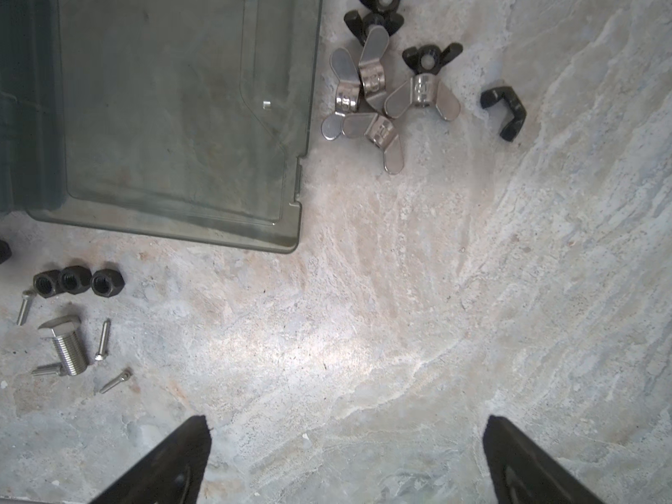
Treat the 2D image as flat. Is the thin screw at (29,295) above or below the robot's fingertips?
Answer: Above.
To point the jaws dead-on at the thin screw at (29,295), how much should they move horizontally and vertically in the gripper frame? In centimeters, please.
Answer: Left by 28.7 centimeters, then down by 4.8 centimeters.
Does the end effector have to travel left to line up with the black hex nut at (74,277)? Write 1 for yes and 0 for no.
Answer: 1
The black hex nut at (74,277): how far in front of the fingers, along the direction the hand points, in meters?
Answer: 0.165 meters.
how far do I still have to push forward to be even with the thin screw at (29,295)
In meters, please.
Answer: 0.164 meters.
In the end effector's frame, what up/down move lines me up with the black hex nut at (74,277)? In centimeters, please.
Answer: Down by 3.2 centimeters.
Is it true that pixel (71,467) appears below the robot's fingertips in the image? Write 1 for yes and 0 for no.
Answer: 1.
